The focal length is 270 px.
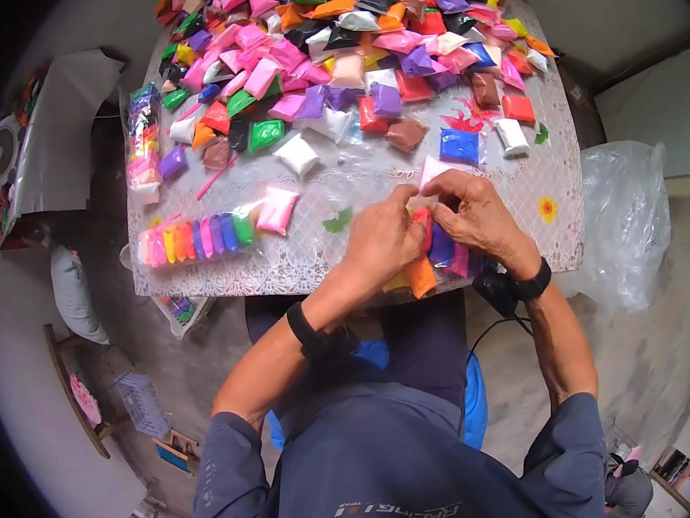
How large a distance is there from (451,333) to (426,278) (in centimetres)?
16.2

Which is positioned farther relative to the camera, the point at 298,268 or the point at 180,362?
the point at 180,362

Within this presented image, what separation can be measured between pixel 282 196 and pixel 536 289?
0.35 meters

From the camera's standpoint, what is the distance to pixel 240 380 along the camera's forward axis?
10.46 inches

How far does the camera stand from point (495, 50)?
0.30 m

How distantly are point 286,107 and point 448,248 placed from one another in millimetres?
320

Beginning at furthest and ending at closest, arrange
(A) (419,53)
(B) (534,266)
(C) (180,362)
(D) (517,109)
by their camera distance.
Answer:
(C) (180,362), (D) (517,109), (A) (419,53), (B) (534,266)

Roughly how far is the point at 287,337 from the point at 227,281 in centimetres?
19.9

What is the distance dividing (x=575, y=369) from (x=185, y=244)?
1.878 feet

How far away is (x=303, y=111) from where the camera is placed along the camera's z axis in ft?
1.13

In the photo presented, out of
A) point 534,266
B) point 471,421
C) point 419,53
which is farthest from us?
point 471,421

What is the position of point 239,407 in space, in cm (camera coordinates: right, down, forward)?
(-12.4, 16.7, 25.3)

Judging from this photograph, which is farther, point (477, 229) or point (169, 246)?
point (169, 246)

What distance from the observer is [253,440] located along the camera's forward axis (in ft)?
0.76

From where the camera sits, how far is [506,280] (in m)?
0.27

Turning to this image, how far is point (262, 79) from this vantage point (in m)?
0.31

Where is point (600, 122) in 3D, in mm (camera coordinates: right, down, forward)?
(1344, -754, 775)

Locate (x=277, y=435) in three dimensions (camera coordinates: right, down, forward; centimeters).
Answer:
(-18.7, 45.1, 56.1)

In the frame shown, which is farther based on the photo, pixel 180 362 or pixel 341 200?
pixel 180 362

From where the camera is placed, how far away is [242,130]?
1.168 feet

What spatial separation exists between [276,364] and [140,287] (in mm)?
406

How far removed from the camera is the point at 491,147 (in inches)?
13.86

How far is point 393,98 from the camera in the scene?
0.32 metres
